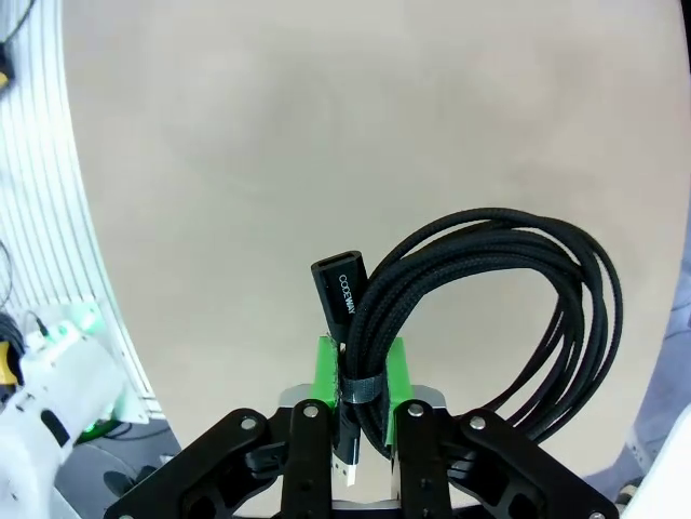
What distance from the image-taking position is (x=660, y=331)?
34.7cm

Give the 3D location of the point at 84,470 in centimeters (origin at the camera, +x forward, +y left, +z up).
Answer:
(191.9, 172.7, -133.8)

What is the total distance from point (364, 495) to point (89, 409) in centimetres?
42.2

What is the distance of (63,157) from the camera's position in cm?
43.5

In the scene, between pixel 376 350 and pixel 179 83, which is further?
pixel 179 83

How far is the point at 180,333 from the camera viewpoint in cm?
36.0

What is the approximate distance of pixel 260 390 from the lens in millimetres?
382

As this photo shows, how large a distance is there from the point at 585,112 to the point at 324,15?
0.23 m

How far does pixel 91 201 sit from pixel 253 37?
0.21m

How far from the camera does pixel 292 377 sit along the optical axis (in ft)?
1.23

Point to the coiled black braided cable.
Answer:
(507,315)

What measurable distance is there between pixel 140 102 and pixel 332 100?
162 millimetres

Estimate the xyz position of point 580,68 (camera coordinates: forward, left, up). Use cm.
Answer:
(25.6, -19.4, 16.5)

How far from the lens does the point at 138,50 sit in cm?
26.0

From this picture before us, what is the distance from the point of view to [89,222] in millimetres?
469

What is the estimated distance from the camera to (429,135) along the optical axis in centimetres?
28.6

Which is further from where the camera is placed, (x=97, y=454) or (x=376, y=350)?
(x=97, y=454)

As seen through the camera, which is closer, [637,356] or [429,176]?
[429,176]
